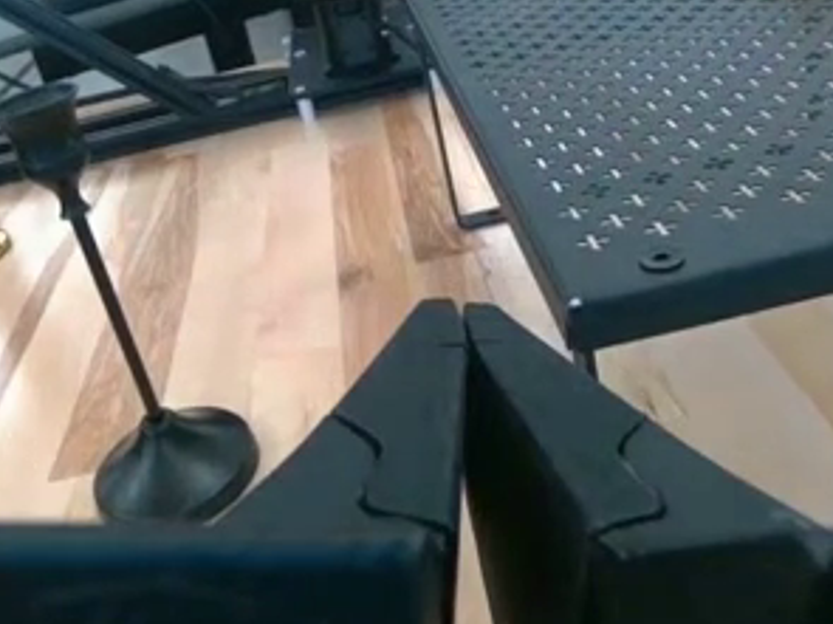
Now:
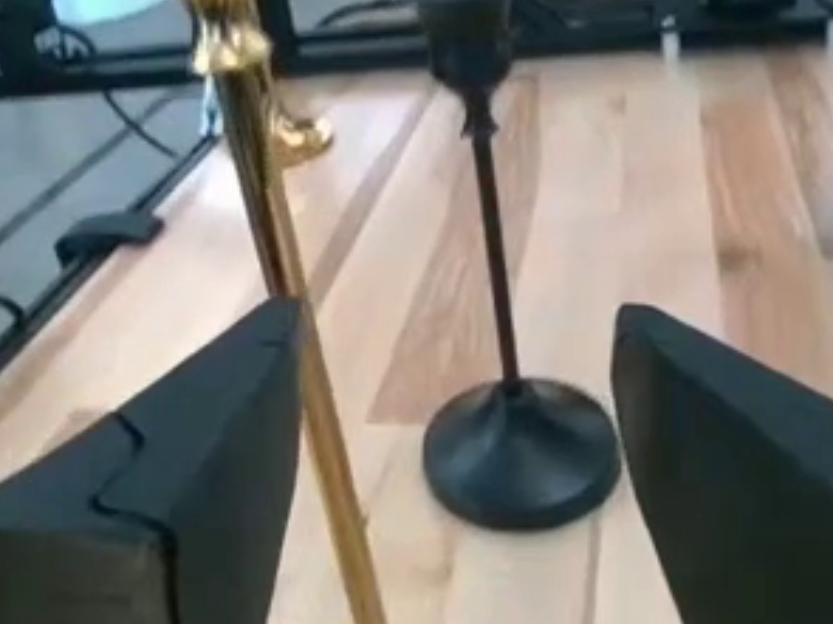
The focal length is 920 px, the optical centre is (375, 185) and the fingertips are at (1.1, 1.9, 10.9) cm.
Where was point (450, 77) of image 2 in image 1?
[38, 174]
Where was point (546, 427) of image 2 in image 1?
[193, 442]
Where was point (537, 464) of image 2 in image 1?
[191, 474]
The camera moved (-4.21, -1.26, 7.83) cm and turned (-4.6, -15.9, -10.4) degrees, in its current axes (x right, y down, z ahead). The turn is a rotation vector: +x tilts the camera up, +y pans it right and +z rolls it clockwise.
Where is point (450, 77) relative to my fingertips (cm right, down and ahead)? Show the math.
In image 1: (38, 174)
Lens distortion: small
Corrected for the turn = (38, 174) rotated by (4.6, 15.9, 10.4) degrees = (318, 67)
Shift in x = 318 − 450 = -132 px
Pixels from centre = 318 − 375 = -57 px
Depth = (focal length × move right − pixels from centre × move ahead) ÷ shift = (920 × (-4.21) − (-57) × 7.83) ÷ (-132) = (-3873.2 − (-446.31)) ÷ (-132) = -3426.89 ÷ (-132) = 26.0 cm
Right of the camera = (x − centre x) × depth ÷ focal length = (450 − 375) × 26.0 ÷ 920 = 2.1 cm
Down from the camera = (y − centre y) × depth ÷ focal length = (77 − 185) × 26.0 ÷ 920 = -3.1 cm
From the fingertips = (right, down, depth) − fingertips = (2.1, -3.1, 26.0) − (1.1, 1.9, 10.9) = (1.0, -5.0, 15.1) cm
Between the fingers? no
